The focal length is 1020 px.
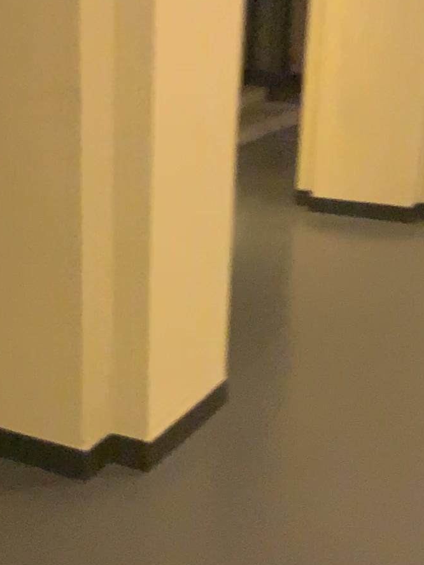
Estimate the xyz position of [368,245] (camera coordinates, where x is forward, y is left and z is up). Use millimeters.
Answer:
(4996, -748, 175)

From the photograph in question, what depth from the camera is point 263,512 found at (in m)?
2.68

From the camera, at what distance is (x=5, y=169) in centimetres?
263

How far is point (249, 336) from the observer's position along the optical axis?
3.85 meters

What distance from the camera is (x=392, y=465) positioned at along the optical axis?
296 centimetres

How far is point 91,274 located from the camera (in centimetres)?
261

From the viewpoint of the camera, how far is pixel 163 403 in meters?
2.91

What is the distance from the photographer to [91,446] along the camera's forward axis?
2817 mm

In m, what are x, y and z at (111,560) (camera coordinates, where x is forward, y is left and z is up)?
(2.44, 0.24, -0.67)

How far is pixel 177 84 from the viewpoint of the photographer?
8.72 feet

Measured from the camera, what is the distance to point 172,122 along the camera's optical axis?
8.61 feet
